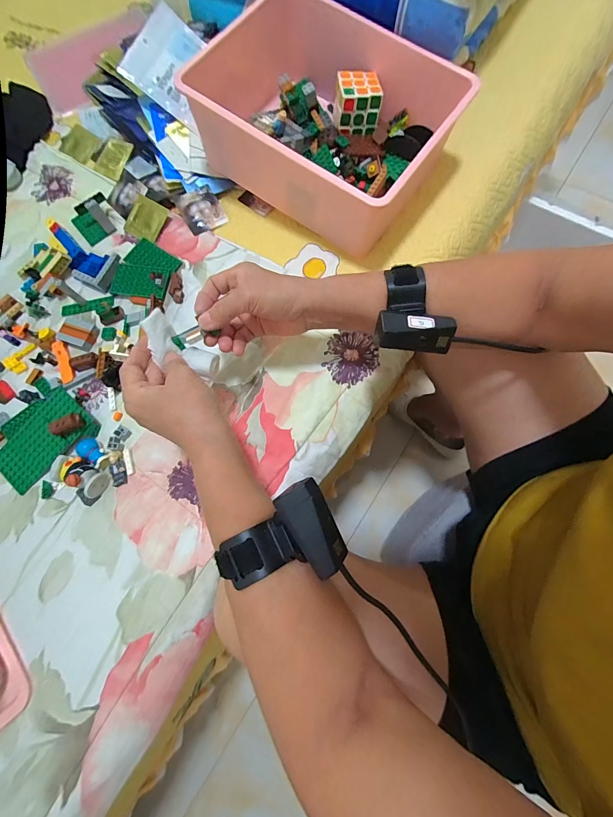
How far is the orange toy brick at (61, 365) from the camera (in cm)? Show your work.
Edges: (56, 340), (70, 382)
Actual size ~ 6.2 cm
Size in the image = sqrt((70 - 56)**2 + (382 - 340)**2) = 44 px
Focal length ~ 330 px
Distance = focal length * actual size / size in the image = 330 * 6.2 / 44 = 46.5 cm
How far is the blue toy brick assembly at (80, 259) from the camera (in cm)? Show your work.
Edges: (49, 226), (119, 264)
Actual size ~ 11.9 cm
Size in the image = sqrt((119 - 49)**2 + (264 - 226)**2) = 80 px
Distance = focal length * actual size / size in the image = 330 * 11.9 / 80 = 49.1 cm
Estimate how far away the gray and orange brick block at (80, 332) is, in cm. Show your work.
Edges: (62, 323), (95, 343)
Actual size ~ 5.5 cm
Size in the image = sqrt((95 - 62)**2 + (343 - 323)**2) = 39 px
Distance = focal length * actual size / size in the image = 330 * 5.5 / 39 = 46.5 cm
